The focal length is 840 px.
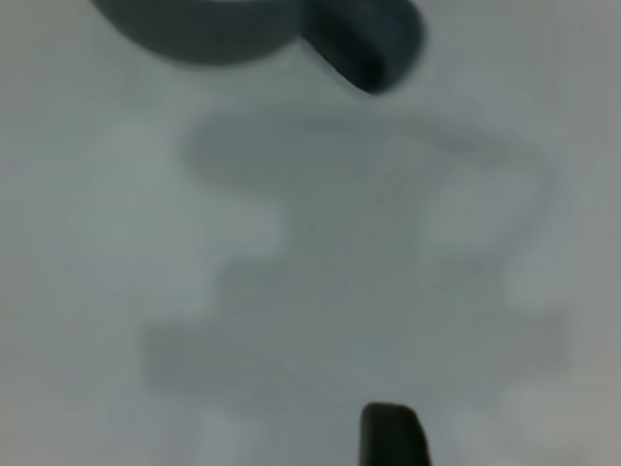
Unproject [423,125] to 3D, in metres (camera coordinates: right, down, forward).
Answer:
(0.043, -0.041, 0.329)

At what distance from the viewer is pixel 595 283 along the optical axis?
344 mm

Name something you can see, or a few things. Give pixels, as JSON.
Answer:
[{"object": "cup", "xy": [178, 9]}]

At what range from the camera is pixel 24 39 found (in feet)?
0.983

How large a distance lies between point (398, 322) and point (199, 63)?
0.123 meters

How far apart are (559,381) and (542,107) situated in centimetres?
10.7

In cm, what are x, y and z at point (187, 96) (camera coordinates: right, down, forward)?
(-4.6, -5.1, 31.1)

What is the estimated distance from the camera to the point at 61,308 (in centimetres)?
30.3

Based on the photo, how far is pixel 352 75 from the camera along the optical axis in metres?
0.308

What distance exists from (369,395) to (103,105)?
14.8 cm

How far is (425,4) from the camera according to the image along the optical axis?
0.328 metres

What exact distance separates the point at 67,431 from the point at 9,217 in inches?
3.18

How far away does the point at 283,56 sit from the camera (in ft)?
1.043

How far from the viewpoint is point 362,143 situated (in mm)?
325

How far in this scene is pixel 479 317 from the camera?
0.335 meters
